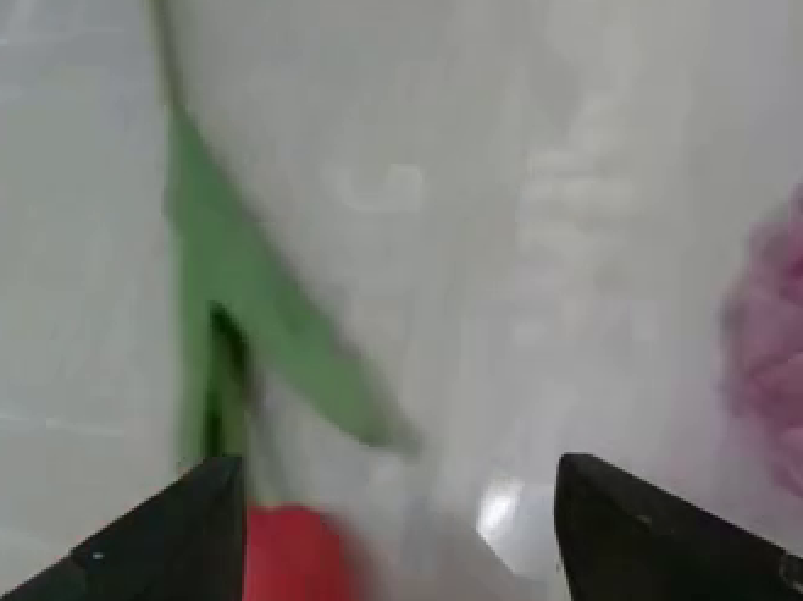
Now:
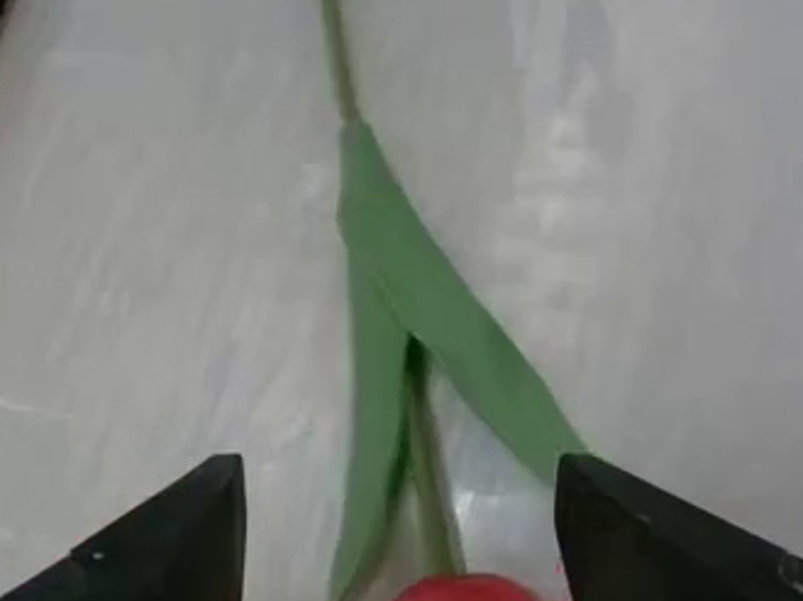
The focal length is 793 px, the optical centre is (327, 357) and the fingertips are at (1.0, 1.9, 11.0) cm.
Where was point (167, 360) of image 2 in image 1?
[36, 344]
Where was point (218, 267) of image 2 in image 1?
[85, 267]
